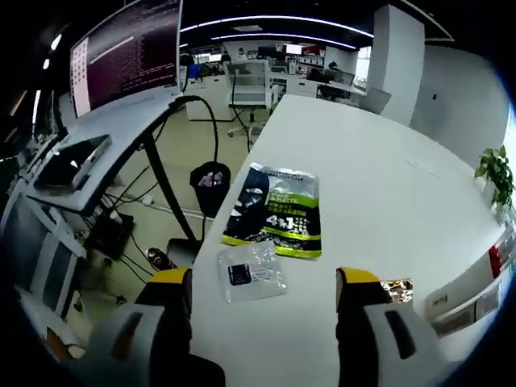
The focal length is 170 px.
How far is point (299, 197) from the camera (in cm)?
24.4
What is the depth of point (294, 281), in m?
0.160
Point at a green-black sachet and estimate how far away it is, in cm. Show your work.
Position in the image: (274, 211)
Endpoints: (237, 201), (319, 219)
Size in pixels = √((319 - 237)² + (219 - 201)²) = 84 px
True size ≈ 11.5 cm
Distance from the camera = focal length × true size / size in pixels = 170 × 11.5 / 84 = 23.3 cm
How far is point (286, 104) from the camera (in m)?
0.655
